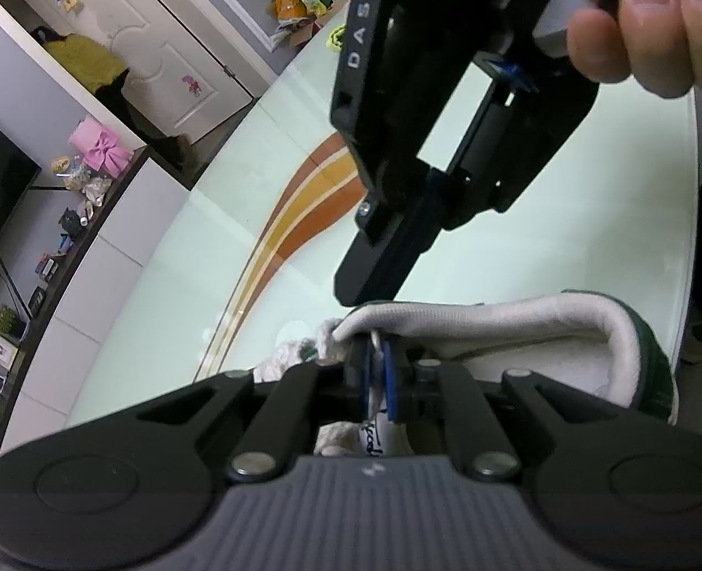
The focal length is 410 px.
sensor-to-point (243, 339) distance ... 13 inches
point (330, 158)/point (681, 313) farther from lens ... point (330, 158)
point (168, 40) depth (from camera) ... 79 inches
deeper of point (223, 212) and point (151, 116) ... point (151, 116)
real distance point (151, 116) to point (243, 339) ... 109 inches
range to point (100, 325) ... 57 inches
